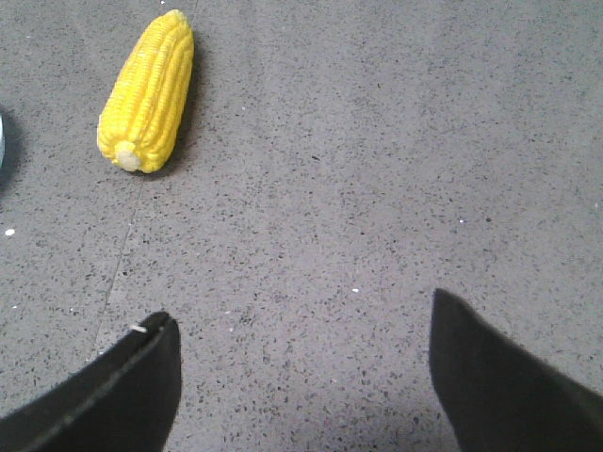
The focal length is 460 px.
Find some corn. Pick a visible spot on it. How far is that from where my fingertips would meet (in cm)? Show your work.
Where the fingertips would meet: pixel (310, 342), depth ~ 11.7 cm
Corn: pixel (138, 121), depth ~ 30.6 cm
Ahead = object depth - fingertip depth = 30.6 - 11.7 = 18.9 cm
Right of the fingertips ~ -10.8 cm
Down from the fingertips ~ -9.3 cm
Straight-line distance = sqrt(ahead**2 + right**2 + down**2) = sqrt(18.9**2 + (-10.8)**2 + (-9.3)**2) = 23.7 cm
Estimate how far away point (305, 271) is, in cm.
28.4
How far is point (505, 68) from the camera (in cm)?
39.6
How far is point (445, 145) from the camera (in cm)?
34.4
